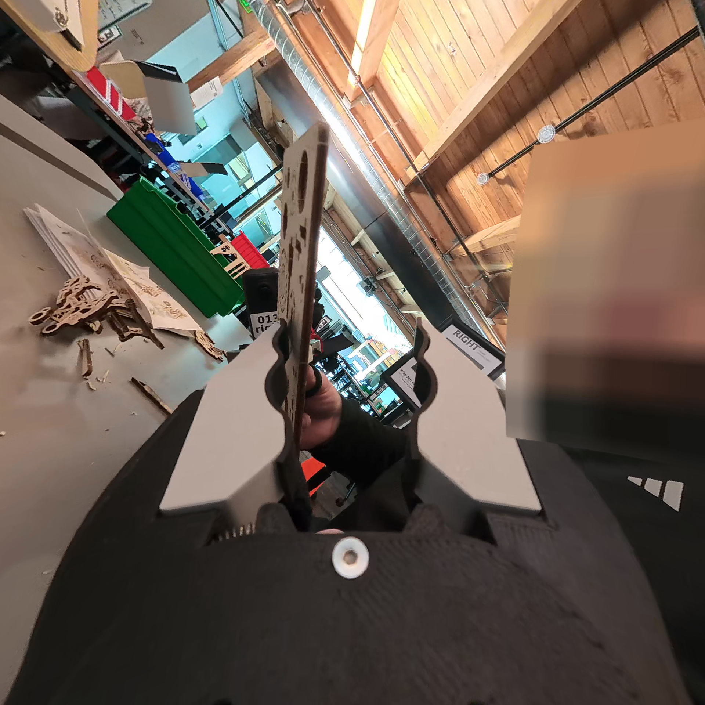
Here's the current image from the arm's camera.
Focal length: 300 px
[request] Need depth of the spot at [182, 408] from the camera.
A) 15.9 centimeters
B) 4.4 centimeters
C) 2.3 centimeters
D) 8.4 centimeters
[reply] D)
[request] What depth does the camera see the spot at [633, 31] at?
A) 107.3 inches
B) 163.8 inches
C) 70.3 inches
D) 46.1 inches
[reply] C)
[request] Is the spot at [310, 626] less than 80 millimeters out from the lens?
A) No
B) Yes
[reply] B)
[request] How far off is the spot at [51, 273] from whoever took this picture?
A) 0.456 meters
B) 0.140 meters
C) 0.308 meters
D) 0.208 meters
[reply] C)
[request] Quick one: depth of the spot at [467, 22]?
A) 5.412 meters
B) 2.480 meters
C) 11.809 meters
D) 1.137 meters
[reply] B)
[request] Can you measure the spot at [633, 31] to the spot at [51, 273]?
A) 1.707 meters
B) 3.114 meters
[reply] B)
